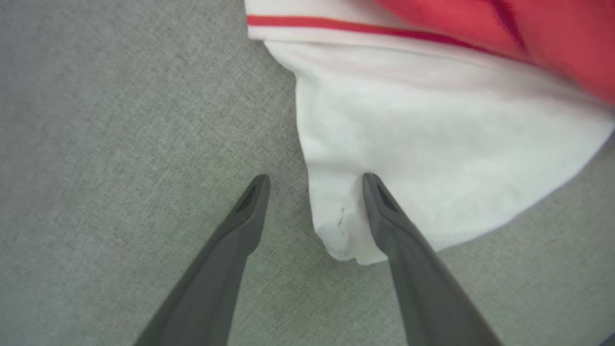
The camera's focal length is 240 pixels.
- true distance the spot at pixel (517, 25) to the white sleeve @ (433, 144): 5.3 centimeters
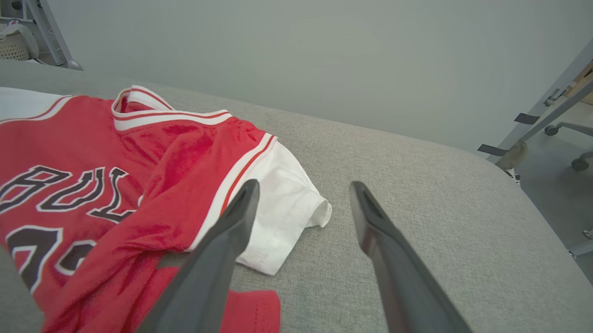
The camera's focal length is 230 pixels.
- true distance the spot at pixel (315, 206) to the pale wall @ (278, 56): 39.5 centimeters
